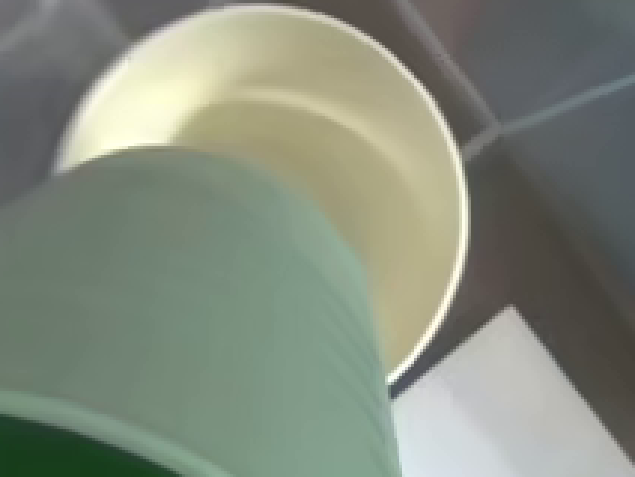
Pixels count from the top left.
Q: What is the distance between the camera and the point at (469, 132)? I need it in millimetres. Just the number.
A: 273
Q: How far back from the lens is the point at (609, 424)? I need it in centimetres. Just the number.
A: 27.1
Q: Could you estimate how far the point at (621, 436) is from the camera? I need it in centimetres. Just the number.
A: 27.1
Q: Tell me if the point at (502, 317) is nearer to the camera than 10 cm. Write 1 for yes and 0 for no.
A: 0
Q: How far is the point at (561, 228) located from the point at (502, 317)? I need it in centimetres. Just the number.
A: 3.1
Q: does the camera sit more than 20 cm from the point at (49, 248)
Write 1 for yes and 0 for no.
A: 0
